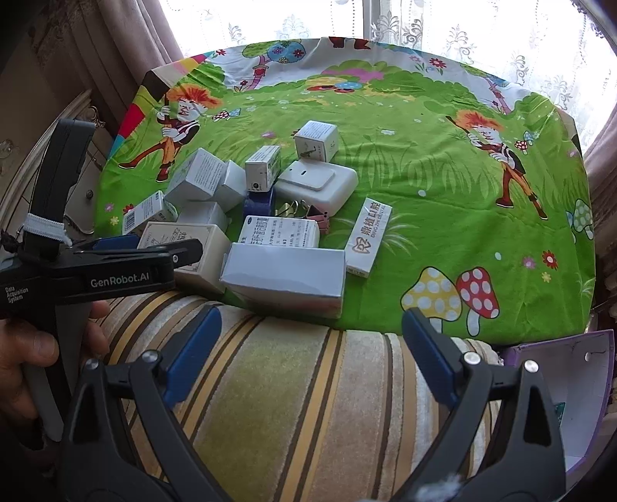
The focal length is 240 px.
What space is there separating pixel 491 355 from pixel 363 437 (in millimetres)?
143

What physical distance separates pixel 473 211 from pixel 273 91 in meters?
0.433

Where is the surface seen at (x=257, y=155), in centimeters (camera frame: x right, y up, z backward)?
(-5.9, 9.1, -24.1)

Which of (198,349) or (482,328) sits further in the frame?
(482,328)

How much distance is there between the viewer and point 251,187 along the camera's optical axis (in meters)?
0.238

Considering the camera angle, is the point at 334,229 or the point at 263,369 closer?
the point at 263,369

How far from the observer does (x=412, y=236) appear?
23.3 cm

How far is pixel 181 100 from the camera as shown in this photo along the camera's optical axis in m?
0.380

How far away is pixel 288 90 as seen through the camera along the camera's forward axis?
1.377 feet

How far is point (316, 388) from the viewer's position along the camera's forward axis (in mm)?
119

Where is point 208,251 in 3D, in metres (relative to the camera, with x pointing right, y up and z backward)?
(-0.089, -0.009, -0.190)

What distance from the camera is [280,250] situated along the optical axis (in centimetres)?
16.7

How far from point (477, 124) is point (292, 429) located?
1.691ft

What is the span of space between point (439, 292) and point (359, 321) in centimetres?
8.3

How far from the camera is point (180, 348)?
0.233ft

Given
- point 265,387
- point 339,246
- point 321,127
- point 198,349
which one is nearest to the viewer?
point 198,349

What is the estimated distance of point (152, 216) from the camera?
231mm
